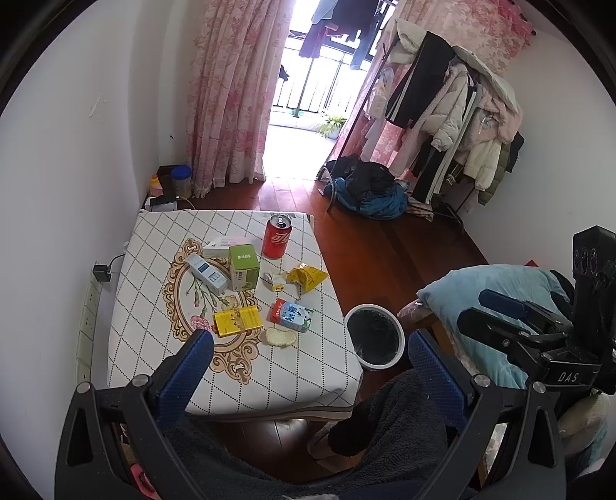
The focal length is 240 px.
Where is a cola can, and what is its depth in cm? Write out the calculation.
Location: (276, 241)
Edge pixels: (264, 233), (288, 239)
Size in the image = sqrt((288 - 264)**2 + (239 - 233)**2) = 25 px
Real size ~ 6.2 cm
Depth = focal length * real size / size in the image = 240 * 6.2 / 25 = 59.5 cm
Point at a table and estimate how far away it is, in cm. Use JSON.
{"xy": [269, 384], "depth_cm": 41.7}
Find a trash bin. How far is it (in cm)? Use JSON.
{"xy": [372, 335], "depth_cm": 88.6}
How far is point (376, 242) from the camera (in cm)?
150.8
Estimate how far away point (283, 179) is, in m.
1.69
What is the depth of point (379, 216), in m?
1.62
